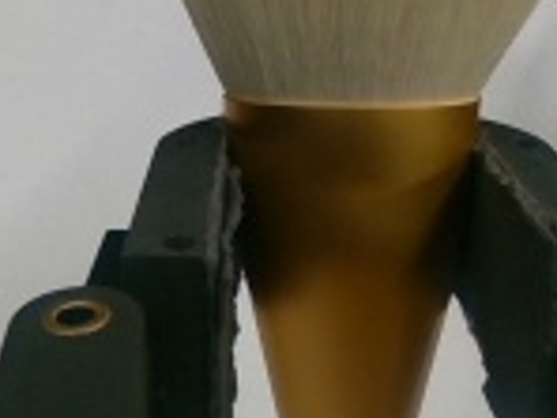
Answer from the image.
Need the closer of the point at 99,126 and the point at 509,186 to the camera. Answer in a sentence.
When the point at 99,126 and the point at 509,186 are compared by distance to the camera, the closer is the point at 509,186.
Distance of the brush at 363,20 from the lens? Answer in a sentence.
The range from the camera to the brush at 363,20 is 3.0 inches.
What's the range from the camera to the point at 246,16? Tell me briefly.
The point at 246,16 sits 3.1 inches from the camera.
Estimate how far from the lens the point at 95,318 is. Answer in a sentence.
The camera is separated from the point at 95,318 by 2.7 inches.
